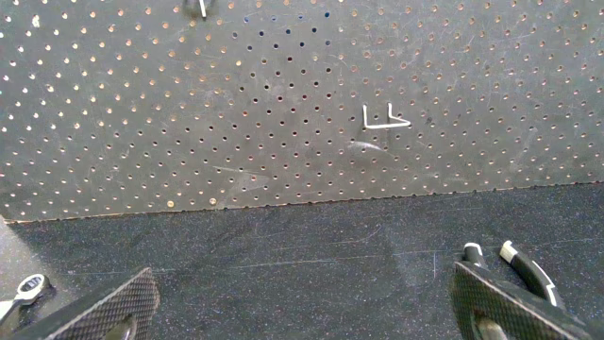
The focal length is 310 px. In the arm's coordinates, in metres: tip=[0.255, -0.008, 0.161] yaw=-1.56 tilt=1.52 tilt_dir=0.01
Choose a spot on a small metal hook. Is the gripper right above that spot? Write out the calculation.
Small metal hook: pixel (406, 123)
Where the gripper would land: below the image
Offset right in the image ≈ 0.102 m
Offset up in the image ≈ 0.251 m
Image right, in the arm's axes = (cos(yaw), sin(yaw)) = (cos(-1.56), sin(-1.56)) = (0.011, -1.000)
Image up, in the arm's axes = (-sin(yaw), cos(yaw)) = (1.000, 0.011)
Move = offset right × image right + offset up × image up = 0.102 × (0.011, -1.000) + 0.251 × (1.000, 0.011) = (0.252, -0.099) m
Goal = tip + move = (0.255, -0.008) + (0.252, -0.099) = (0.507, -0.107) m
Distance to move = √(0.252² + (-0.099)²) = 0.271 m
Lined up (within 0.02 m)? 0.271 ≥ 0.02, so no
